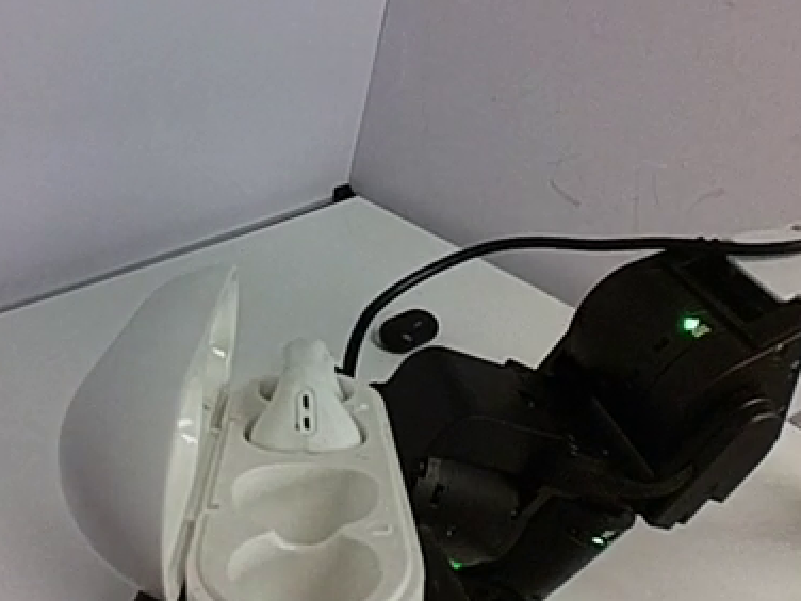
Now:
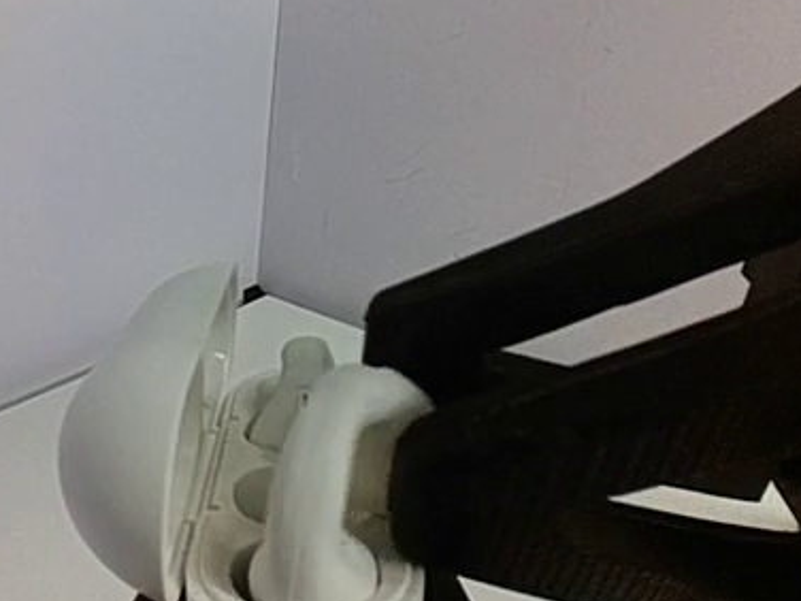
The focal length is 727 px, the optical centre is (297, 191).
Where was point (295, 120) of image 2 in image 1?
[407, 24]
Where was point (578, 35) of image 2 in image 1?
out of view
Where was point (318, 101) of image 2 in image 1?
[433, 8]
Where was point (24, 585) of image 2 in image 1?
hidden
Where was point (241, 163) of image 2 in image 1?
[350, 60]
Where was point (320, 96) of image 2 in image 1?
[436, 4]
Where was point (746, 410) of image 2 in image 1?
on the gripper
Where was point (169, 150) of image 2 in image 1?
[283, 40]
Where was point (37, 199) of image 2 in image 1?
[150, 76]
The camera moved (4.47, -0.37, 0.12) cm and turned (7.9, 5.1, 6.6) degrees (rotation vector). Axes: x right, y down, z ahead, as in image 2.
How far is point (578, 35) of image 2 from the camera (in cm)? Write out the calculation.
Match in image 1: out of view, so can't triangulate
Estimated depth ≈ 72.2 cm
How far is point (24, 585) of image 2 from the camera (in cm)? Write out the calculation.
Match in image 1: hidden, so can't triangulate
Estimated depth ≈ 43.7 cm
